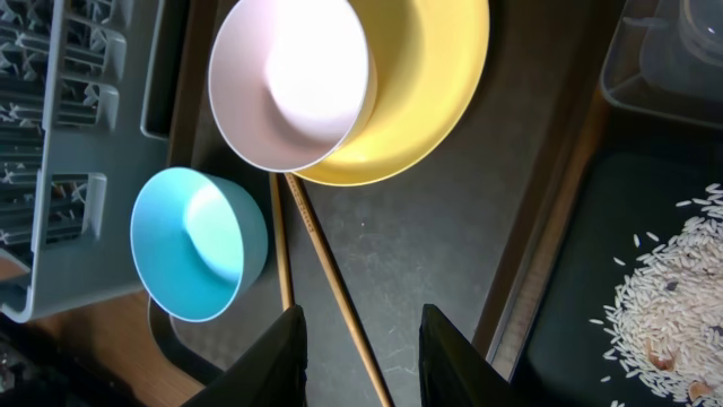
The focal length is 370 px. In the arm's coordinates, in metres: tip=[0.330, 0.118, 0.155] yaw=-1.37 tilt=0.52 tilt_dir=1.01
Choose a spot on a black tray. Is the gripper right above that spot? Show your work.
Black tray: pixel (656, 170)
Spot straight below the gripper: (452, 236)
Gap right in the image ≈ 0.109 m
Gap up in the image ≈ 0.044 m
Image right, in the arm's axes = (cos(yaw), sin(yaw)) = (cos(-1.37), sin(-1.37)) = (0.199, -0.980)
Image up, in the arm's axes = (-sin(yaw), cos(yaw)) = (0.980, 0.199)
Move = gap right × image right + gap up × image up = 0.109 × (0.199, -0.980) + 0.044 × (0.980, 0.199) = (0.065, -0.098) m
New position = tip + move = (0.330, 0.118) + (0.065, -0.098) = (0.395, 0.020) m
Distance to move = √(0.065² + (-0.098)²) = 0.118 m
Lined up (within 0.02 m)? 0.118 ≥ 0.02, so no
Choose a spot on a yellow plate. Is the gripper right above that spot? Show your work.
Yellow plate: pixel (427, 34)
Spot straight below the gripper: (452, 236)
Gap right in the image ≈ -0.018 m
Gap up in the image ≈ 0.132 m
Image right, in the arm's axes = (cos(yaw), sin(yaw)) = (cos(-1.37), sin(-1.37)) = (0.199, -0.980)
Image up, in the arm's axes = (-sin(yaw), cos(yaw)) = (0.980, 0.199)
Move = gap right × image right + gap up × image up = -0.018 × (0.199, -0.980) + 0.132 × (0.980, 0.199) = (0.126, 0.044) m
New position = tip + move = (0.330, 0.118) + (0.126, 0.044) = (0.456, 0.162) m
Distance to move = √(0.126² + 0.044²) = 0.133 m
Lined up (within 0.02 m)? 0.133 ≥ 0.02, so no
